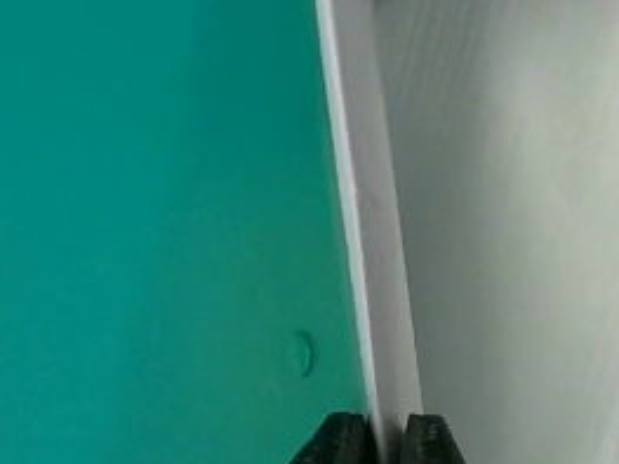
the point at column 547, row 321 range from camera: 0.244 meters
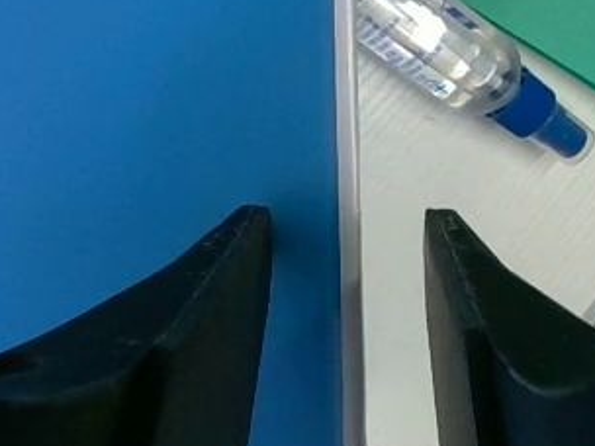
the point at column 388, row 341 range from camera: 0.307 meters
